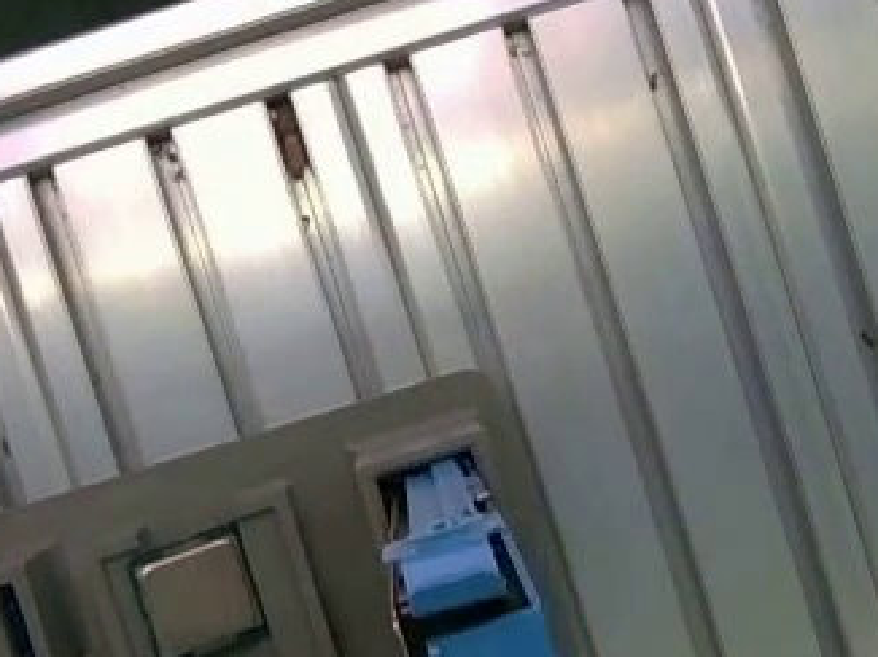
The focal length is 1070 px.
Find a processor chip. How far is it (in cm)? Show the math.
Position in the image: (203, 599)
Edge pixels: (182, 547), (216, 650)
Span in the image = sqrt((216 - 182)^2 + (650 - 547)^2) = 108 px
Real span: about 3.3 cm
Distance from the camera = focal length * real span / span in the image = 1070 * 3.3 / 108 = 32.7 cm
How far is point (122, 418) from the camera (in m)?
0.346
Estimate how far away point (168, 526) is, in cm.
33.3
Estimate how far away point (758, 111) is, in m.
0.346
